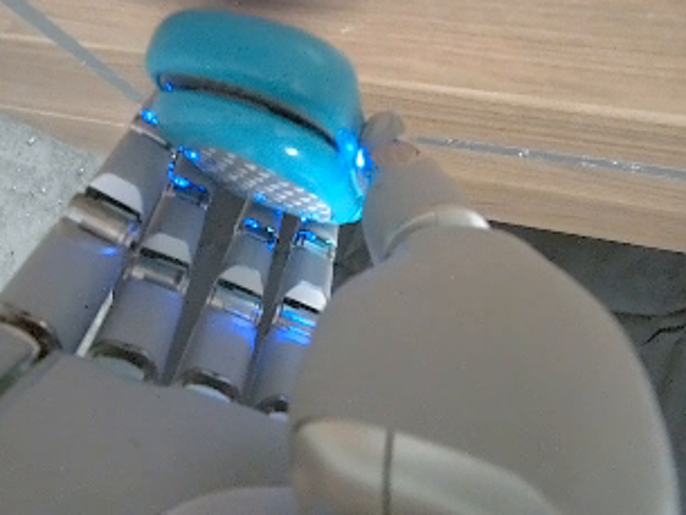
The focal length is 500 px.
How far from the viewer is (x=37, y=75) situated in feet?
1.131

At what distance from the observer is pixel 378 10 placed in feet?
0.640

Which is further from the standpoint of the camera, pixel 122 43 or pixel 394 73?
pixel 122 43

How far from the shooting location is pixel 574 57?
20.7cm

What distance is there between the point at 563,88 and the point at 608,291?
0.487m

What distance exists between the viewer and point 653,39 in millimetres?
189

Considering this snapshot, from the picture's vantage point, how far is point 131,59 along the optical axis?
11.18 inches

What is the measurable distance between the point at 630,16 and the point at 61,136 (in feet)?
1.887

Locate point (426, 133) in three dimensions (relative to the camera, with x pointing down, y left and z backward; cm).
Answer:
(-7.3, -5.1, -32.8)

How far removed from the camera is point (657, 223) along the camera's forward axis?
1.497 ft

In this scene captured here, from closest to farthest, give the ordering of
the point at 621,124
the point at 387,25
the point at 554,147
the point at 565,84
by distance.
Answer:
the point at 387,25 < the point at 565,84 < the point at 621,124 < the point at 554,147

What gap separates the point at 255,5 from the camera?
0.206m

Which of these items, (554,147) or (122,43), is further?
(554,147)

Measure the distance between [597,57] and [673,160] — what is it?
0.134m

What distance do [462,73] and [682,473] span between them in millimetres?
655

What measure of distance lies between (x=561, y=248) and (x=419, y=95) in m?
0.456

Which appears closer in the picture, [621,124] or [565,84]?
[565,84]

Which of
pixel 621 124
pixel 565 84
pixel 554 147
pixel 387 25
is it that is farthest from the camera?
pixel 554 147

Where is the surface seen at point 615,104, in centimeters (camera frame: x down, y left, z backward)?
(-6.4, -12.3, -24.3)

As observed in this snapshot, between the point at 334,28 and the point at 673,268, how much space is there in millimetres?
596

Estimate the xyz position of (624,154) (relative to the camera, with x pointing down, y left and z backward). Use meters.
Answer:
(-0.055, -0.159, -0.306)

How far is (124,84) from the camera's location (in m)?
0.331

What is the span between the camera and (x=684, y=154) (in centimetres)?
29.0
